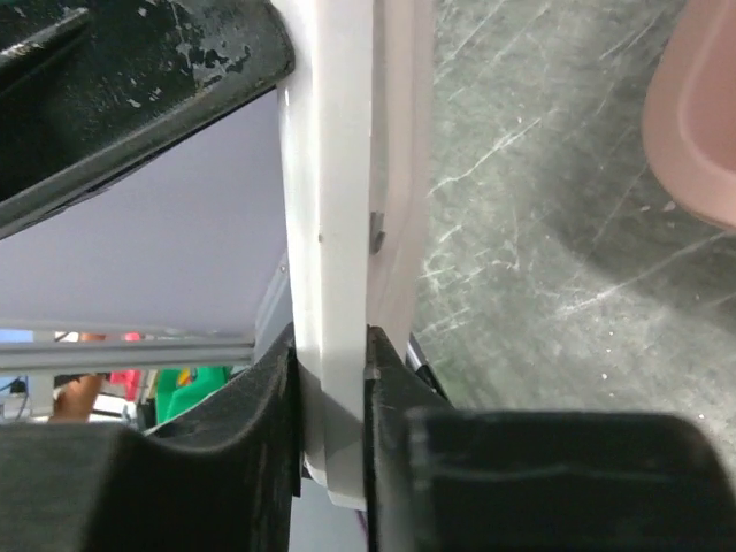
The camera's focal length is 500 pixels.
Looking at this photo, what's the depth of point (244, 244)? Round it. 62 centimetres
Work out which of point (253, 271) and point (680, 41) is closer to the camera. Point (680, 41)
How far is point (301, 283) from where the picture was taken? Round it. 10 centimetres
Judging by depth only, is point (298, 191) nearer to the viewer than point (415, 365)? Yes
